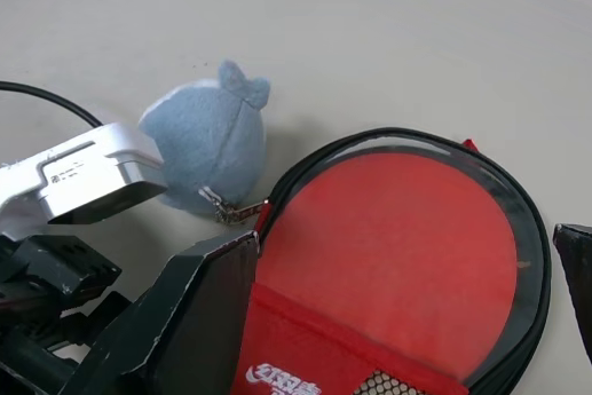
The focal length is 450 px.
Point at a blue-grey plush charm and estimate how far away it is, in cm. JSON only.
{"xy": [206, 128], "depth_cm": 24.9}
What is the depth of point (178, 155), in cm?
24.3
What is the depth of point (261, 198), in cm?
28.3
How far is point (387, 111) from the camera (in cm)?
32.7
